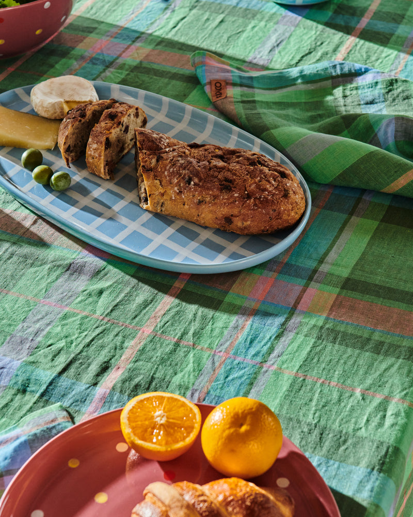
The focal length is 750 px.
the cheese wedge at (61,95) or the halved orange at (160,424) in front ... halved orange
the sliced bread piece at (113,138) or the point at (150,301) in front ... point at (150,301)
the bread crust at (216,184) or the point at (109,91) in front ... bread crust at (216,184)
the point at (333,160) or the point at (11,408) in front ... point at (11,408)
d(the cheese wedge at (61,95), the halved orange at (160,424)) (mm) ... 503
